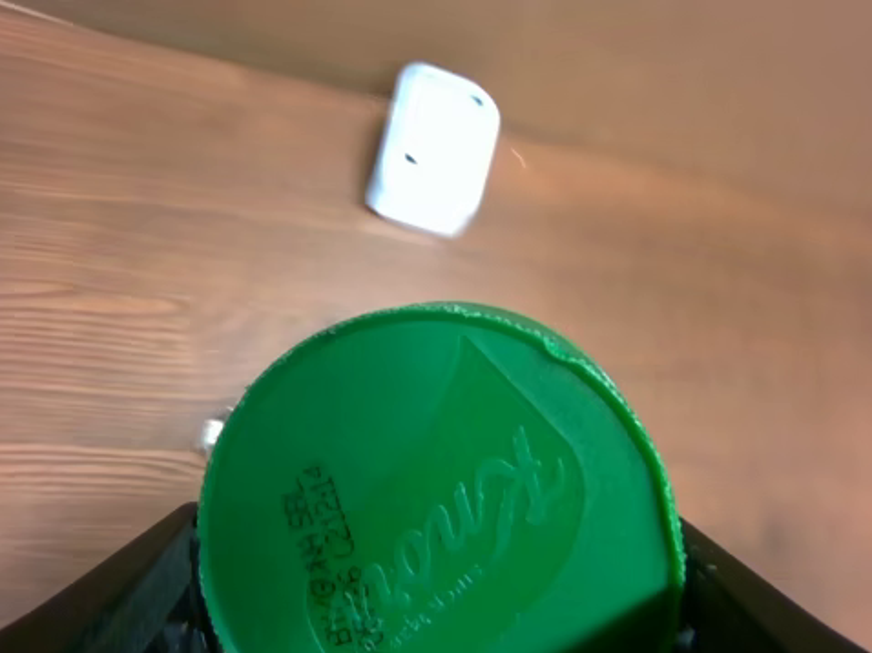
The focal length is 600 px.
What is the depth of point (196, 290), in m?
0.503
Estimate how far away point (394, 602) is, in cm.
7.8
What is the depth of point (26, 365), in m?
0.445
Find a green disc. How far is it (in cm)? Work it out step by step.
Position in the image: (436, 520)
Endpoints: (205, 479), (666, 479)
Size in the image = 666 − 205 = 461 px
Real size ≈ 6.3 cm
Distance from the camera = focal length × real size / size in the image = 600 × 6.3 / 461 = 8.2 cm
